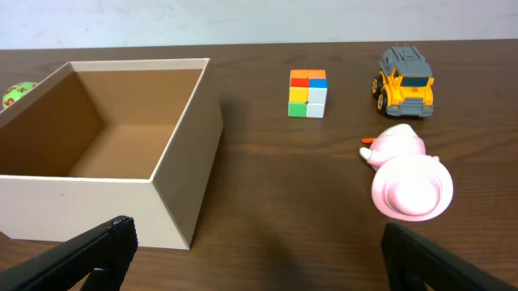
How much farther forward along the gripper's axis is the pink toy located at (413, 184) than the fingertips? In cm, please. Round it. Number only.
12
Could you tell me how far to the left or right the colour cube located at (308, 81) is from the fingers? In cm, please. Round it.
right by 7
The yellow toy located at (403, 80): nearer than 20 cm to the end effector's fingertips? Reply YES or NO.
NO.
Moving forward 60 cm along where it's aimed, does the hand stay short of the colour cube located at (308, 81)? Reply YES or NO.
NO.
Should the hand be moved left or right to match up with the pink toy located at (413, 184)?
right
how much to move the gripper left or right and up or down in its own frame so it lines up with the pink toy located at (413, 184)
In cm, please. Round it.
right by 13 / down by 5
